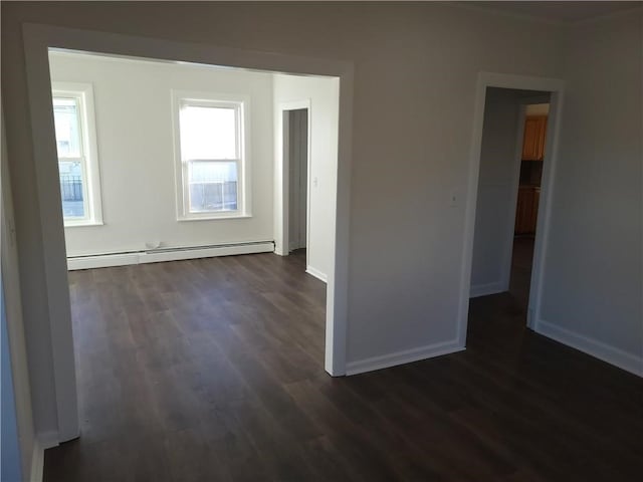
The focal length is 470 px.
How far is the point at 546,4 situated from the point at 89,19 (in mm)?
2793

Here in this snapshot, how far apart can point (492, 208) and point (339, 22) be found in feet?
9.49

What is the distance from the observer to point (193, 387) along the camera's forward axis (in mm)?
3092

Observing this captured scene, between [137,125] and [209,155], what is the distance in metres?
0.98

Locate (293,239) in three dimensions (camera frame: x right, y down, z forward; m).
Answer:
(-0.41, -0.02, 7.07)

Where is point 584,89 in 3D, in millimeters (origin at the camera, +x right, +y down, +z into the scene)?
(2009, -1156, 3604)

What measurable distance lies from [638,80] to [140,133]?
5.16 m

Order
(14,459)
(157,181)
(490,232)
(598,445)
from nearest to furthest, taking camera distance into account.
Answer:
(14,459) < (598,445) < (490,232) < (157,181)

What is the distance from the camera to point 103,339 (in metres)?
3.76

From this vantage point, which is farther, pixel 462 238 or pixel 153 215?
pixel 153 215

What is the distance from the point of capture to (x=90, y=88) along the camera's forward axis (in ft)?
18.1

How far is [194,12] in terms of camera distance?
245 cm

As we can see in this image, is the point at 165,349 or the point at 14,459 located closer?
the point at 14,459

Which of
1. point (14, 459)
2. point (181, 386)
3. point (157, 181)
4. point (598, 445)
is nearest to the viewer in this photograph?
point (14, 459)

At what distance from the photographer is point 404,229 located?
10.9ft

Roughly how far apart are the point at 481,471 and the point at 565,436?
65 cm

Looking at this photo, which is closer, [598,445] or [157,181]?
[598,445]

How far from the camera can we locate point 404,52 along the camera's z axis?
10.1ft

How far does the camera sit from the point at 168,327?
4.04 m

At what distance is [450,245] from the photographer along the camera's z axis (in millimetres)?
3531

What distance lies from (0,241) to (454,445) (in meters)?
2.36

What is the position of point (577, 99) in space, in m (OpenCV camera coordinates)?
(1.99, -1.10, 3.66)

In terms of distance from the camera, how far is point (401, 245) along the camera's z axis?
334 cm
